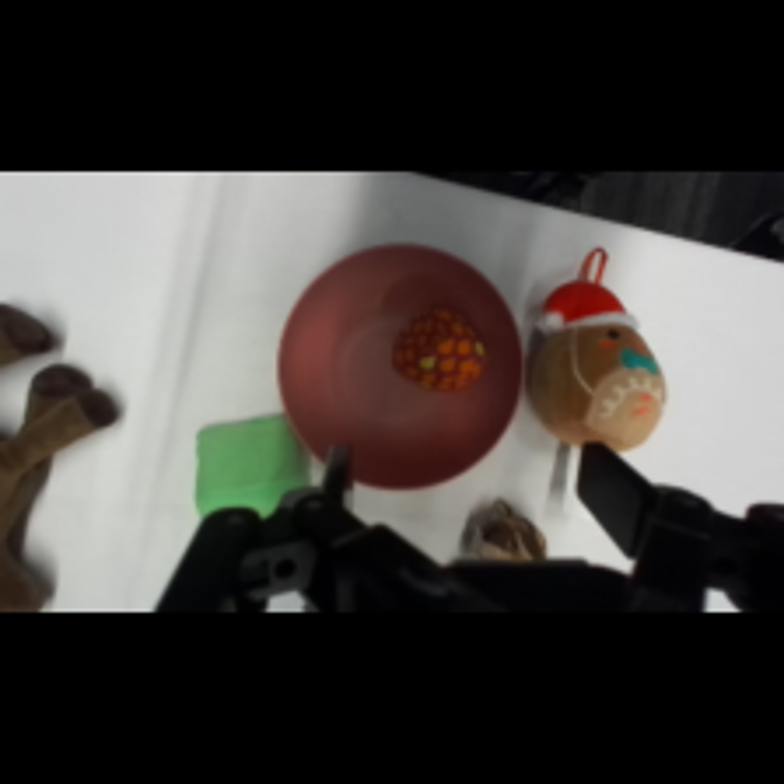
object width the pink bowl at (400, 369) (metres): 0.174
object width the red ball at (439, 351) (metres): 0.064
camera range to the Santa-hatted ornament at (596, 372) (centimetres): 29.9
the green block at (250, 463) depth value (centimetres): 31.4
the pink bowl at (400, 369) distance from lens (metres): 0.332
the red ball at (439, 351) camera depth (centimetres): 31.0
